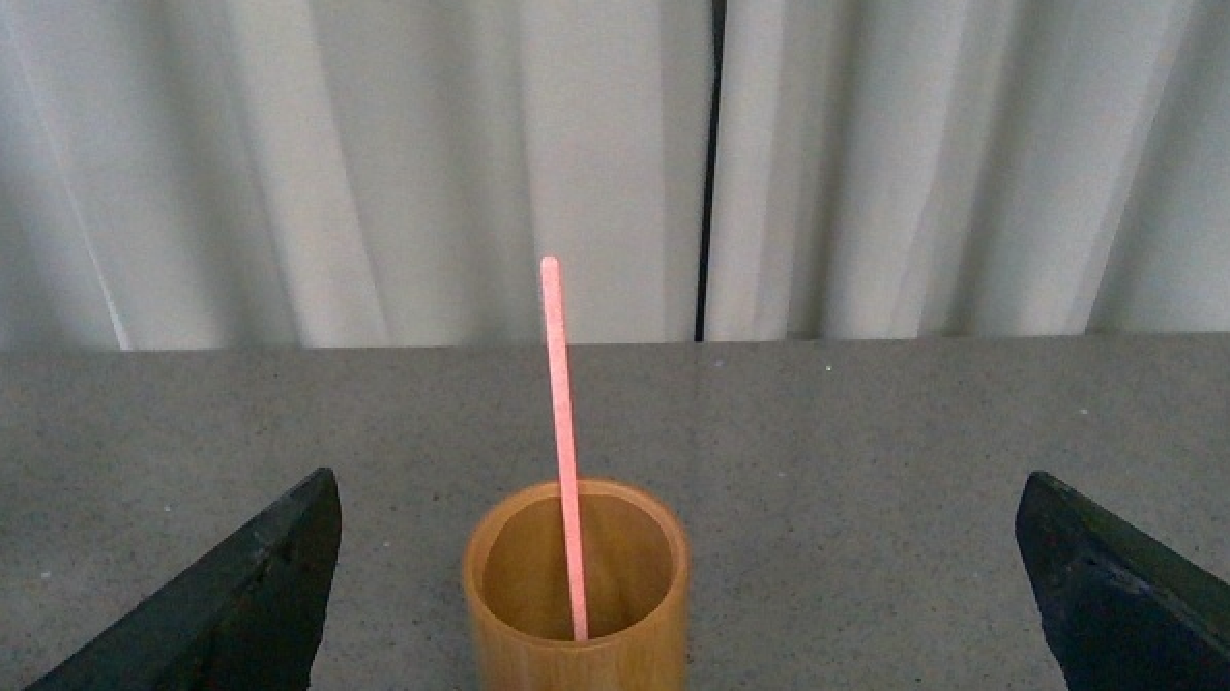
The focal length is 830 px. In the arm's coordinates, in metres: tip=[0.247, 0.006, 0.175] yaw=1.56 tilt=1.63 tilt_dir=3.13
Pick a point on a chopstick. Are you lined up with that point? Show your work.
Chopstick: pixel (560, 421)
Where the gripper would land, going straight down: below the image
Gap right in the image: about -0.026 m
Gap up in the image: about 0.178 m
Image right, in the arm's axes = (cos(yaw), sin(yaw)) = (cos(1.56), sin(1.56)) = (0.011, 1.000)
Image up, in the arm's axes = (-sin(yaw), cos(yaw)) = (-1.000, 0.011)
Move = gap right * image right + gap up * image up = -0.026 * (0.011, 1.000) + 0.178 * (-1.000, 0.011) = (-0.178, -0.024) m
Target = tip + move = (0.247, 0.006) + (-0.178, -0.024) = (0.069, -0.018) m
Distance to move = sqrt((-0.178)^2 + (-0.024)^2) = 0.180 m
Lined up (within 0.02 m)? 0.180 >= 0.02, so no
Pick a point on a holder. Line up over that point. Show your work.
Holder: pixel (576, 669)
Where the gripper would land, going straight down: below the image
Gap right in the image: about -0.019 m
Gap up in the image: about 0.102 m
Image right, in the arm's axes = (cos(yaw), sin(yaw)) = (cos(1.56), sin(1.56)) = (0.011, 1.000)
Image up, in the arm's axes = (-sin(yaw), cos(yaw)) = (-1.000, 0.011)
Move = gap right * image right + gap up * image up = -0.019 * (0.011, 1.000) + 0.102 * (-1.000, 0.011) = (-0.102, -0.018) m
Target = tip + move = (0.247, 0.006) + (-0.102, -0.018) = (0.145, -0.012) m
Distance to move = sqrt((-0.102)^2 + (-0.018)^2) = 0.104 m
Lined up already (within 0.02 m)? 0.104 >= 0.02, so no
